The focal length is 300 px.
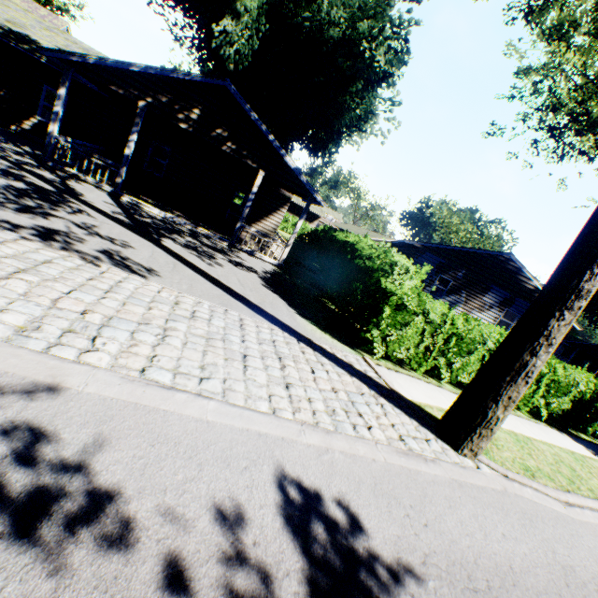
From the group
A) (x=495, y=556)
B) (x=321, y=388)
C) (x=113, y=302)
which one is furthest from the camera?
(x=321, y=388)

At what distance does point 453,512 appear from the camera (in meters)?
4.09

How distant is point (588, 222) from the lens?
5.08 metres

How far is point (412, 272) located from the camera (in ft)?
29.5

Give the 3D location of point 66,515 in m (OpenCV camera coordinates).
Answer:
(-1.65, 1.53, 2.12)

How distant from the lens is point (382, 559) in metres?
2.95

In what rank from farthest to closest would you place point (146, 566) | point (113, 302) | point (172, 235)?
point (172, 235), point (113, 302), point (146, 566)

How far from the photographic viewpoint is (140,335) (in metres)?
4.32

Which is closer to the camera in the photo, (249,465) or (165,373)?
(249,465)

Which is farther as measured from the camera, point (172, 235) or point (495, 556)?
point (172, 235)

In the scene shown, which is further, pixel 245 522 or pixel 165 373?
pixel 165 373

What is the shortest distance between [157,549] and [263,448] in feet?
4.88

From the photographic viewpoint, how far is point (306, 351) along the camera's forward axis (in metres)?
6.71

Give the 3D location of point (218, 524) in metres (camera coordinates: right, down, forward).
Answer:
(-0.68, 1.91, 2.53)

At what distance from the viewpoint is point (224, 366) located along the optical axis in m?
4.63

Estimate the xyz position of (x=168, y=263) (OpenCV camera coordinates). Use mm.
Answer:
(-3452, -953, 7918)

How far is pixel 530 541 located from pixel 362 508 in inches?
117

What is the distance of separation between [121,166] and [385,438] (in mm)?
13374

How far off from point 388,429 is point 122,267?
6165mm

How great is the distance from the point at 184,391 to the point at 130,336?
1210 mm

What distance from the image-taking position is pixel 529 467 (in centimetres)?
650

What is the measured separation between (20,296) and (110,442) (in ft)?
8.54

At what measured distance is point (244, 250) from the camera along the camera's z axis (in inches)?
557
